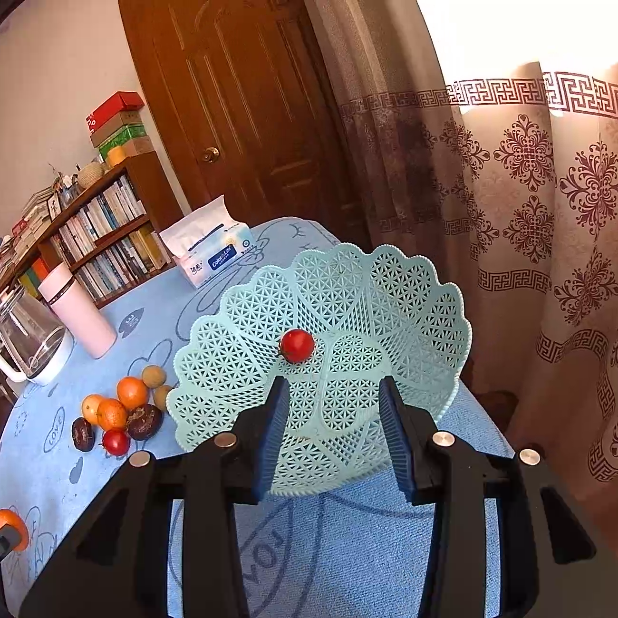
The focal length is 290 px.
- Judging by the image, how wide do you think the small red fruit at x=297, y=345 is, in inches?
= 1.2
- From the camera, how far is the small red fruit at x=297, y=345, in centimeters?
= 23.4
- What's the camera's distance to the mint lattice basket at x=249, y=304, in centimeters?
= 26.8
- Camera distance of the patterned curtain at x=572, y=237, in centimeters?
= 27.4
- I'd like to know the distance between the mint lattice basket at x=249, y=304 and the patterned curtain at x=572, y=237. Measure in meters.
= 0.400
